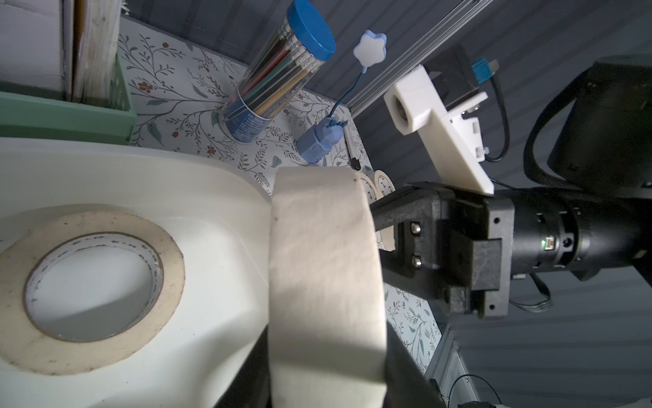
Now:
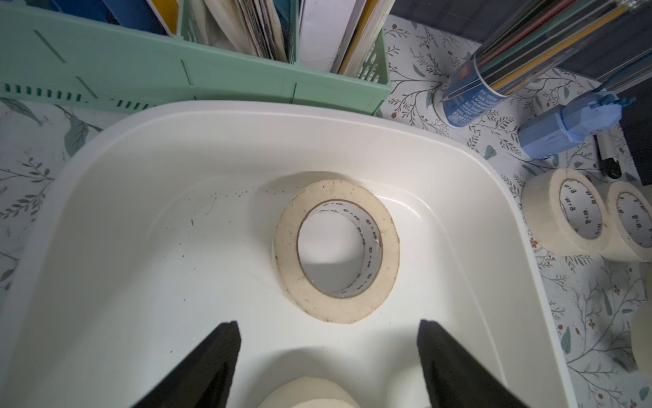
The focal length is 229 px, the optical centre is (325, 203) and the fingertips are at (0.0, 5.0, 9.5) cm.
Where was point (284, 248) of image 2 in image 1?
[3, 313]
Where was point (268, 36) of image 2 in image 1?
out of view
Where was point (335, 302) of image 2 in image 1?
[102, 344]
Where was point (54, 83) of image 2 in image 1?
out of view
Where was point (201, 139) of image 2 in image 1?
out of view
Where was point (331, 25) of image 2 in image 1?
[33, 43]
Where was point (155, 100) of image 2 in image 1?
out of view
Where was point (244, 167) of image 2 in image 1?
out of view
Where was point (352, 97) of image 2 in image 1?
[86, 122]
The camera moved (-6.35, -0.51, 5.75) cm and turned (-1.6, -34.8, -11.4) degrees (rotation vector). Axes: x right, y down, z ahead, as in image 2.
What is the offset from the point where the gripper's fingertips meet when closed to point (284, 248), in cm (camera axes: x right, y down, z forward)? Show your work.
In image 1: (3, 313)
Lens distortion: small
Corrected for the turn = (3, 313) rotated by (1.6, 34.8, 11.4) degrees = (236, 235)
Disparity in x = 236 - 284 = -48 px
Pixels from centre = 236 - 325 = -89 px
Depth = (focal length × move right - pixels from centre × move ahead) / disparity = (229 × (-6.35) - (-89) × 5.75) / (-48) = (-1454.15 - (-511.75)) / (-48) = -942.4 / (-48) = 19.6 cm
Right of the camera ≈ -3.5 cm
Down from the camera ≈ 3.6 cm
Offset = (right, down, depth) - fingertips = (-3.5, 3.6, 19.6) - (0.0, 5.0, 9.5) = (-3.5, -1.4, 10.1) cm
Would the fingertips close on that exact spot? no
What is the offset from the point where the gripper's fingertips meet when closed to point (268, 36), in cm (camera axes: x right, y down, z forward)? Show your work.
In image 1: out of view, so can't triangulate
Estimated depth ≈ 18.7 cm
Right of the camera ≈ -4.7 cm
Down from the camera ≈ -12.8 cm
Offset = (right, down, depth) - fingertips = (-4.7, -12.8, 18.7) - (0.0, 5.0, 9.5) = (-4.7, -17.8, 9.2) cm
Would the fingertips close on that exact spot? no
